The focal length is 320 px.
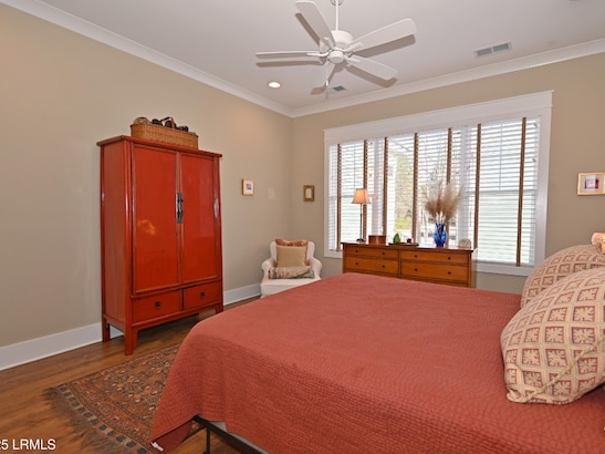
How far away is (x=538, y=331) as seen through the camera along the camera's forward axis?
95cm

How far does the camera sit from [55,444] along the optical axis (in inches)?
70.9

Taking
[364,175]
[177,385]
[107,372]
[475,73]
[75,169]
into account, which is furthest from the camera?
[364,175]

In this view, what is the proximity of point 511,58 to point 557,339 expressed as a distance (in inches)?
140

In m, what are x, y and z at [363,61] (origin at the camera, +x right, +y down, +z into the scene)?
(0.47, -1.25, 2.43)

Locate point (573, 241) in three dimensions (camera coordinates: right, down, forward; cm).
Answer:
(278, 15, 314)

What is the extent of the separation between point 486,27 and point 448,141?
128cm

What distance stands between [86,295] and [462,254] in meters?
3.68

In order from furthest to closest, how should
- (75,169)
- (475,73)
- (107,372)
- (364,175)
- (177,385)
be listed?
(364,175) > (475,73) > (75,169) > (107,372) > (177,385)

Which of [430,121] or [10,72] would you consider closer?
[10,72]

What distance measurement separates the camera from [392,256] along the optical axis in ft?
12.3

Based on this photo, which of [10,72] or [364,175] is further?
[364,175]

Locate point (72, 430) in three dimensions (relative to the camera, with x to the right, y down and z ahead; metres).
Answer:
(-1.30, 1.15, 1.90)

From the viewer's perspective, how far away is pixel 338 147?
4.78 metres

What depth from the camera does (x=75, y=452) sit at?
1.73 m

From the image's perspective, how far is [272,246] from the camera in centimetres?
453

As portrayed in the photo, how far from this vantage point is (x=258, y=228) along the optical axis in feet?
15.7

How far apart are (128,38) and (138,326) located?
107 inches

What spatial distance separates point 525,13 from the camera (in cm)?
258

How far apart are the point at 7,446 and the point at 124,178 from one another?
1895mm

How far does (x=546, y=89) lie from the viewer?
3.23 metres

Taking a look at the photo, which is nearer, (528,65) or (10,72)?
(10,72)

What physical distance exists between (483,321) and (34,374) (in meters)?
3.16
